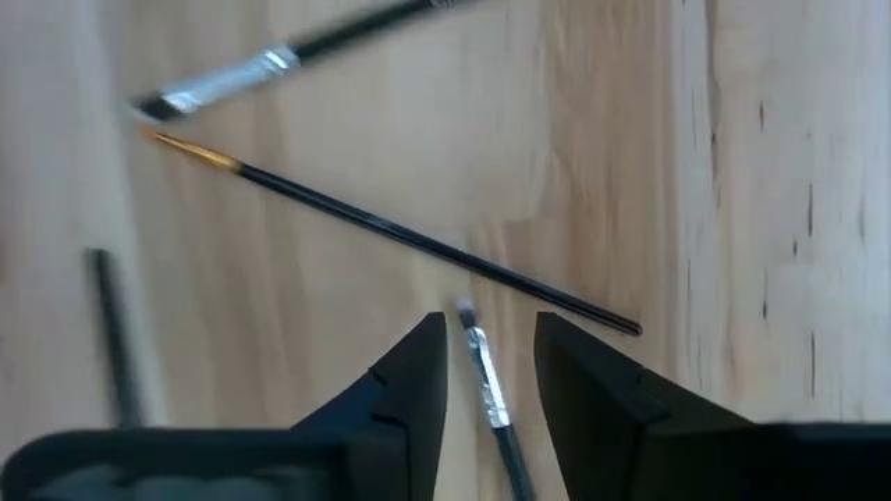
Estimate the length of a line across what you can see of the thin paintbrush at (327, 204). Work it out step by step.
Physical size ≈ 16.1 cm
Edges: (144, 131), (641, 330)
Size in pixels = √((641 - 144)² + (330 - 131)²) = 535 px
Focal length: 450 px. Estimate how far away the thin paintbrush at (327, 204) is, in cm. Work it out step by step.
Distance from the camera = focal length · physical size / size in pixels = 450 · 16.1 / 535 = 13.5 cm
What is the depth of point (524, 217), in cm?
13.1
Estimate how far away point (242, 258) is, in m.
0.139
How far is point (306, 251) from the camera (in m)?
0.137
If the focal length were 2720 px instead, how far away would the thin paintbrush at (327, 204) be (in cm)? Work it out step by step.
Distance from the camera = focal length · physical size / size in pixels = 2720 · 16.1 / 535 = 81.9 cm
